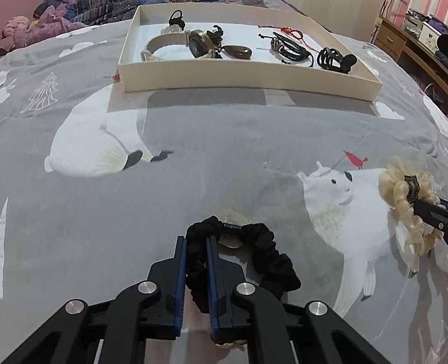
Prompt: Which lies at the greater depth: the shallow white tray at x=245, y=77 or the black scrunchie at x=271, y=263?
Response: The shallow white tray

Prompt: Which lies at the greater depth: the spot at pixel x=265, y=4 or the spot at pixel x=257, y=259?
Response: The spot at pixel x=265, y=4

Prompt: Which lies at the greater depth: the spot at pixel x=86, y=244 or the spot at pixel x=217, y=164?
Response: The spot at pixel x=217, y=164

Prompt: The spot at pixel x=363, y=285 — depth?
Response: Approx. 0.145 m

Prompt: Measure the black scrunchie at x=271, y=263 to the shallow white tray at x=245, y=77, straight line.
Response: Approx. 0.182 m

